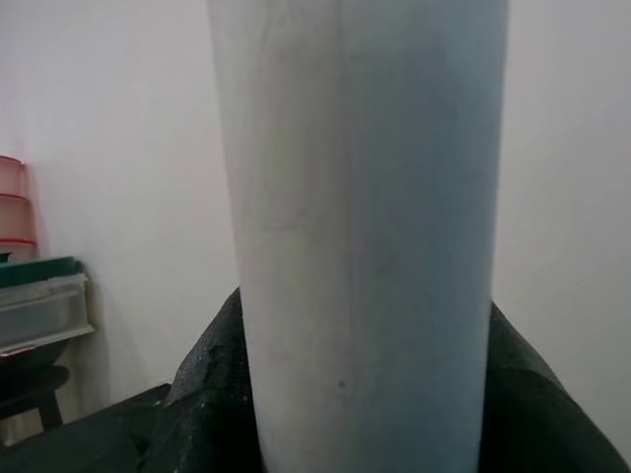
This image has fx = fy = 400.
Q: Could you estimate how far the spot at x=309, y=317 is from the camera?
A: 6.1 cm
Q: how far away is the spot at x=477, y=20 from the camera in this shot
A: 4.8 cm
Q: From the camera's point of view, is the spot at x=85, y=294 or the spot at x=615, y=221 farther away?
A: the spot at x=85, y=294
